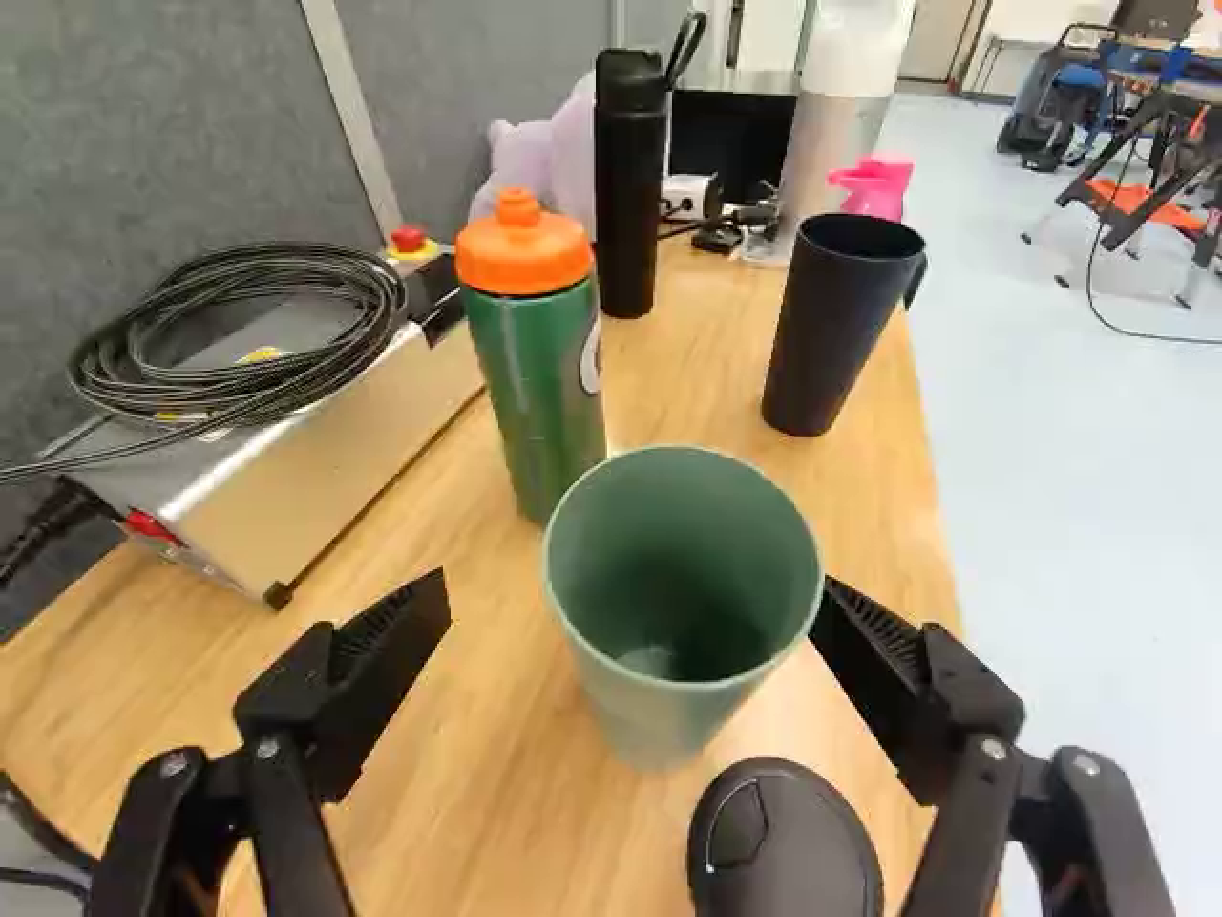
Find the distance between the green cup at pixel (680,562) and the camera. (in inches) Round it. Return JSON.
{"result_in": 9}
Which object lies further away from the lens, the dark green bottle at pixel (524,258) or the dark tumbler at pixel (854,262)? Return JSON.
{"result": "dark tumbler"}
Can you estimate how far the dark green bottle at pixel (524,258) is from the black lid at pixel (631,81) in inches? Round it. Return JSON.
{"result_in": 12}
How far is the dark tumbler at pixel (854,262) to the green cup at pixel (680,562) in inches? Round it. Return JSON.
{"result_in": 9}
